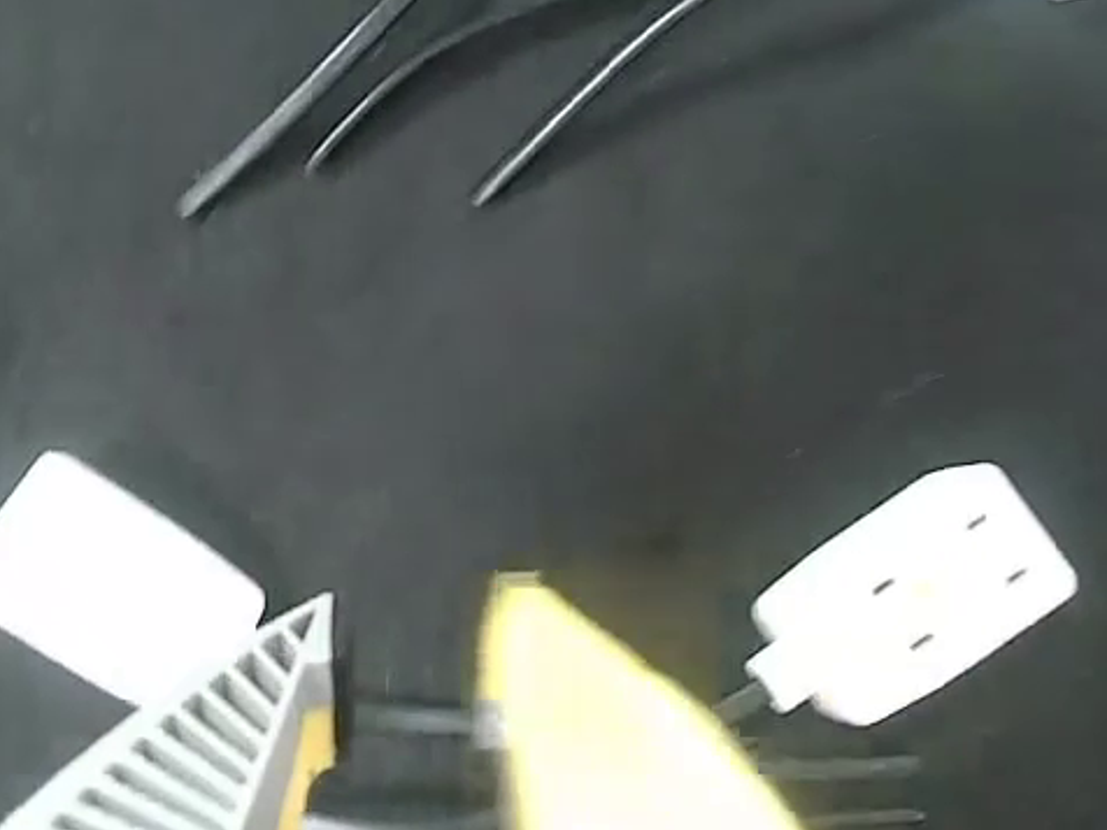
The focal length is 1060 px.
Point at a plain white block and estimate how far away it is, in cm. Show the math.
Pixel: (110, 577)
Edge pixels: (62, 663), (161, 514)
Apparent size = √((161 - 62)² + (663 - 514)²) = 179 px
True size ≈ 3.3 cm
Depth = focal length × true size / apparent size = 1060 × 3.3 / 179 = 19.5 cm
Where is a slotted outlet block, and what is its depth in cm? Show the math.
Pixel: (917, 594)
Edge pixels: (768, 694), (1033, 512)
Apparent size = √((1033 - 768)² + (694 - 512)²) = 321 px
True size ≈ 5.6 cm
Depth = focal length × true size / apparent size = 1060 × 5.6 / 321 = 18.5 cm
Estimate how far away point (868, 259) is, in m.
0.216
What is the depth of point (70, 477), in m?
0.203
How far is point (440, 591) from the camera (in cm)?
20.6
